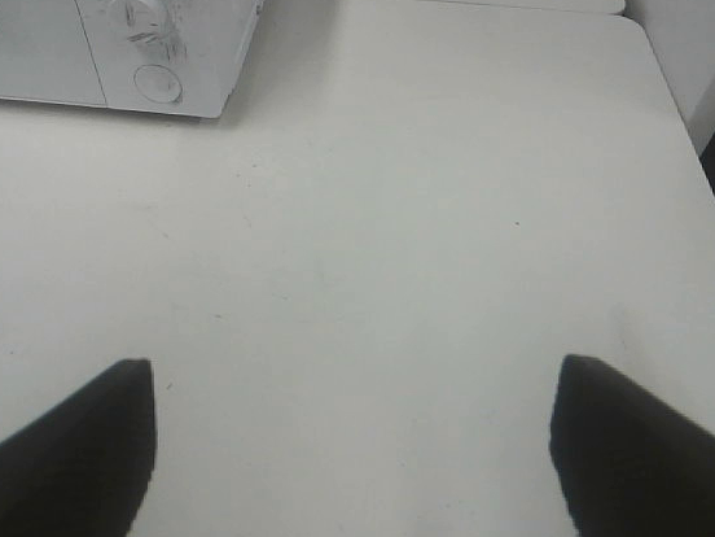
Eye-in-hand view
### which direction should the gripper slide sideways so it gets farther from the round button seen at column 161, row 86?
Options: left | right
right

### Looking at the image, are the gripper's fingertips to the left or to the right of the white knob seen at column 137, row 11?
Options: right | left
right

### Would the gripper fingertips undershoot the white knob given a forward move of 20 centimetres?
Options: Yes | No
Yes

